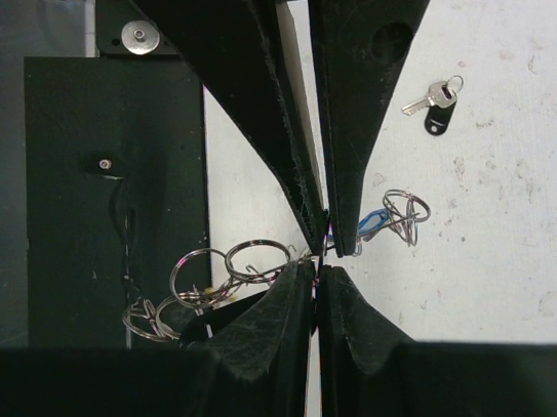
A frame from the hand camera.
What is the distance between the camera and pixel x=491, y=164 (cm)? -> 40.2 cm.
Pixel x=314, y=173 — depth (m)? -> 0.118 m.
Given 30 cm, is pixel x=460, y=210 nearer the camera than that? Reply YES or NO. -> NO.
